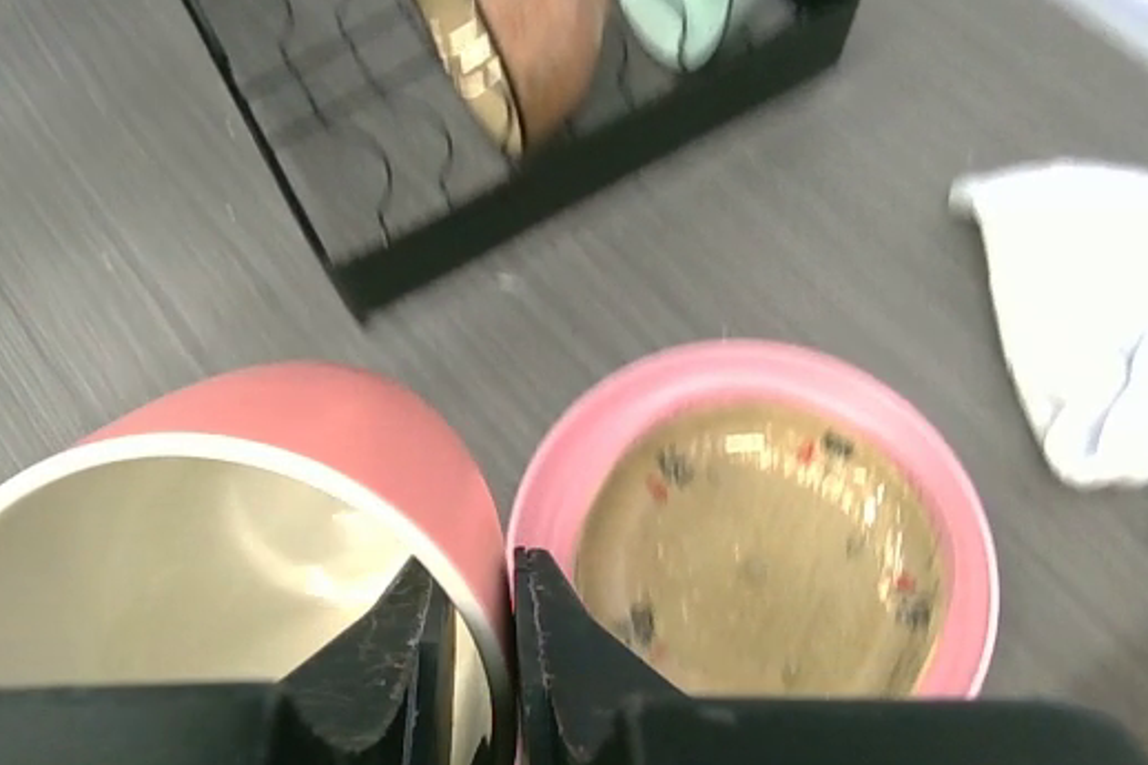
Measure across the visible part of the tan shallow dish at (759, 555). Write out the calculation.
Physical size ≈ 14.7 cm
Opposite edges: (579, 548), (938, 548)
Size in pixels = 938 - 579 = 359 px
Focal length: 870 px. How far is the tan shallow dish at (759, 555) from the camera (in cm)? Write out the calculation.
Distance from the camera = focal length × physical size / size in pixels = 870 × 14.7 / 359 = 35.6 cm
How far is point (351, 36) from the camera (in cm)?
49.2
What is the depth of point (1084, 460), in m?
0.357
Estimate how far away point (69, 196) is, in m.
0.488
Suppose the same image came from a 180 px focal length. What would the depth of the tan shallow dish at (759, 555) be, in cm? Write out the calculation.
Distance from the camera = focal length × physical size / size in pixels = 180 × 14.7 / 359 = 7.4 cm
